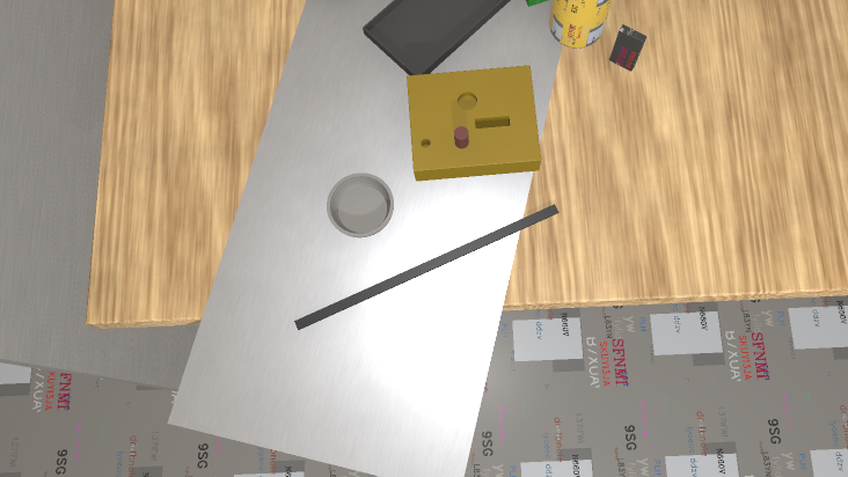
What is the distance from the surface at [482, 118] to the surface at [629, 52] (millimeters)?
150
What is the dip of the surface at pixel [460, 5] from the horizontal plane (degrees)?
0
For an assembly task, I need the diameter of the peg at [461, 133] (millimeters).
13
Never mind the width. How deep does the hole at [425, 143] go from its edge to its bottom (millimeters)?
13
